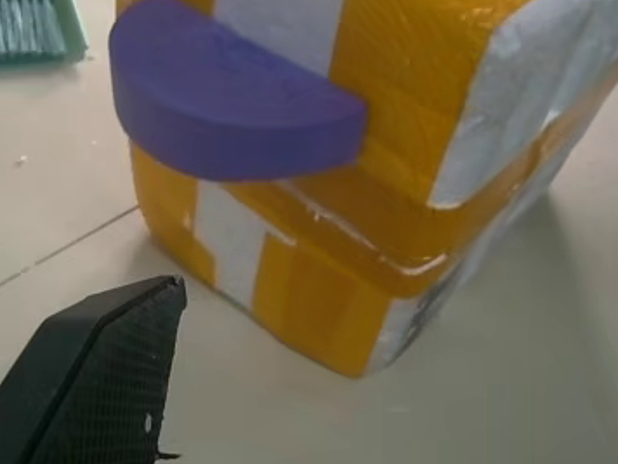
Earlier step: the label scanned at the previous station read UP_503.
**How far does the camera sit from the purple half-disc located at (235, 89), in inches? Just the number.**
8.3

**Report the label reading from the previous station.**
UP_503

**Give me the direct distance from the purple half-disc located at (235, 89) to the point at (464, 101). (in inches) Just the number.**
2.7

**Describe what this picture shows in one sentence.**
A purple half-disc is in front of a taped-up package on a pale tiled floor, with a black gripper part at the lower left and some bristles at the upper left.

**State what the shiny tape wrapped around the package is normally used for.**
It is used to seal packages and hold them closed.

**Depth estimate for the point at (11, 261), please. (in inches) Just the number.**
12.9

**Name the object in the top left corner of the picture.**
Part of a green brush or broom

